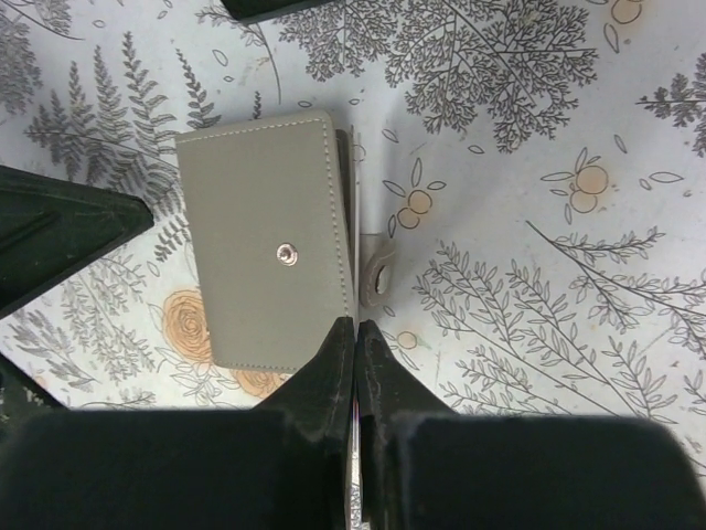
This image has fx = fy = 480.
**How far into the scene is point [587, 78], counting from the camera (millimeters)? Number only.**
155

**Which is nearer to us in this shot, point [147, 362] or point [224, 171]?**
point [224, 171]

**What's the 3D distance point [587, 78] to point [223, 216] (millimeters)? Number only.**
143

**distance camera point [464, 308]
Answer in millimeters. Number only.**
189

**What depth would a depth sensor at the camera report for point [223, 216] (millimeters)? Number only.**
198

